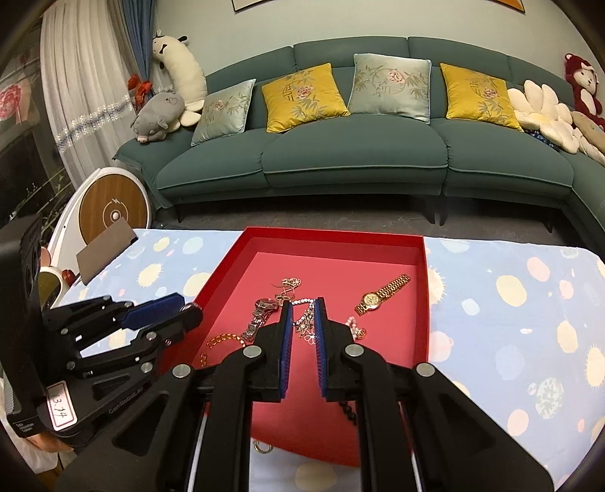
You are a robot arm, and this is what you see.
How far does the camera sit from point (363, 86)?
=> 36.4 inches.
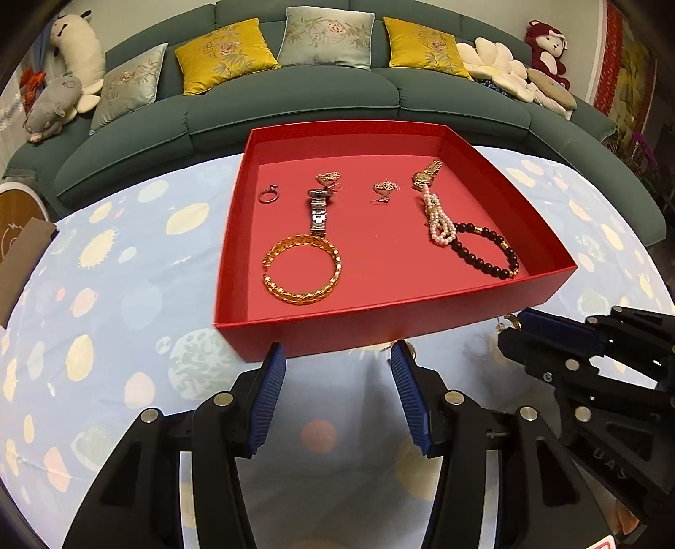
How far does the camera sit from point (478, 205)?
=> 9.6 inches.
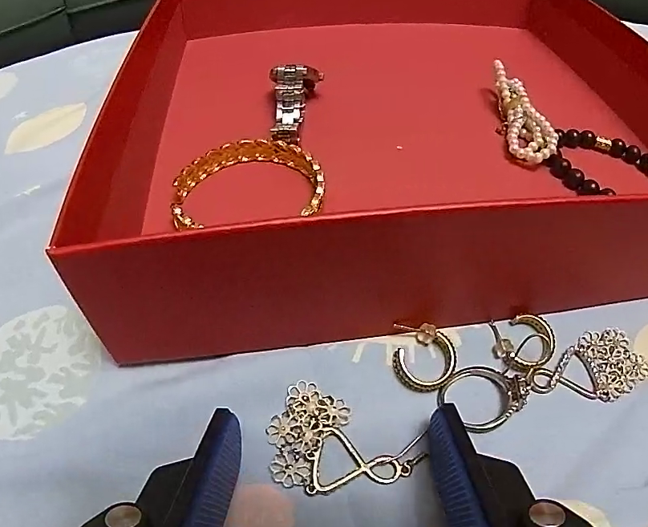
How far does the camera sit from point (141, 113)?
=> 7.2 inches.
